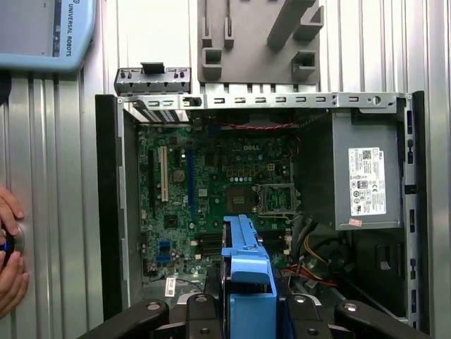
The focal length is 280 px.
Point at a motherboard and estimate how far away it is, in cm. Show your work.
Position in the image: (202, 176)
Edge pixels: (140, 201), (297, 198)
Span in pixels = √((297 - 140)² + (201 - 198)²) = 157 px
Actual span ≈ 24.7 cm
Depth = focal length · actual span / span in pixels = 280 · 24.7 / 157 = 44.1 cm
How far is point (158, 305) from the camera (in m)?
0.106
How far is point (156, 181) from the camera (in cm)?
44.0
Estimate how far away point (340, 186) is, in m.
0.318
